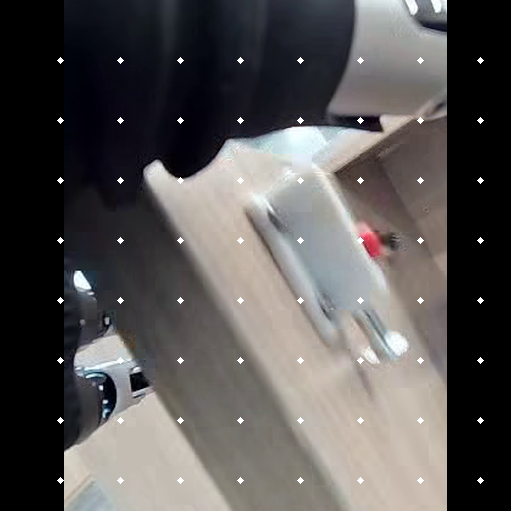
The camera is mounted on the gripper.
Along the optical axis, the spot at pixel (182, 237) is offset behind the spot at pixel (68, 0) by 6.3 cm.
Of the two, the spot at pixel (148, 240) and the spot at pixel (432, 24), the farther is the spot at pixel (148, 240).
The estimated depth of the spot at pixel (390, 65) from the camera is 6.5 cm.
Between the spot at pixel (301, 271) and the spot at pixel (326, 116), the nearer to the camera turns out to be the spot at pixel (326, 116).
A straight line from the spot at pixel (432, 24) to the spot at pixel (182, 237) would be 7.0 cm long.
